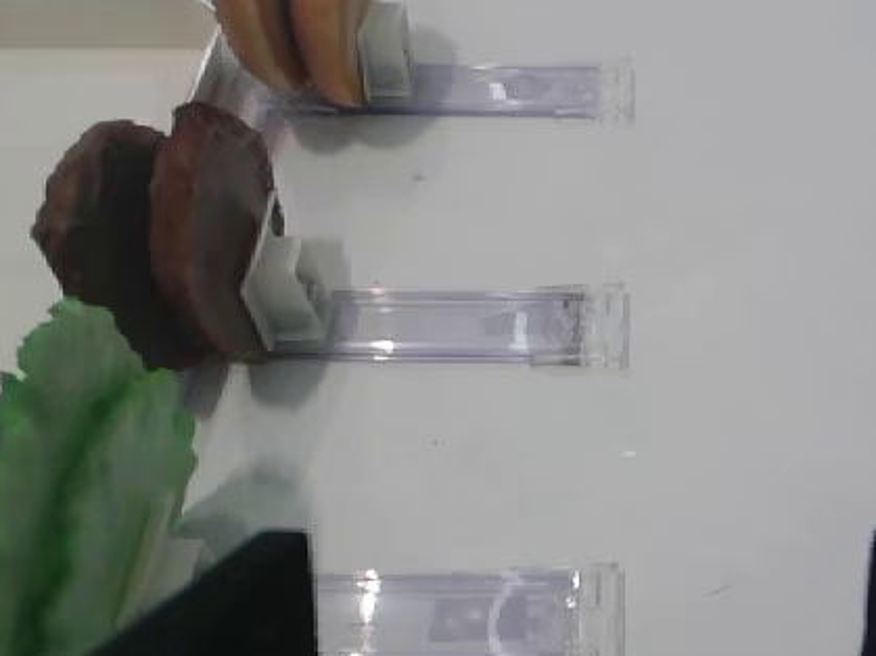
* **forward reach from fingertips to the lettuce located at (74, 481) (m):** 0.113
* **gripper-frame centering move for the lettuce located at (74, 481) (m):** 0.120 to the left / 0.042 down
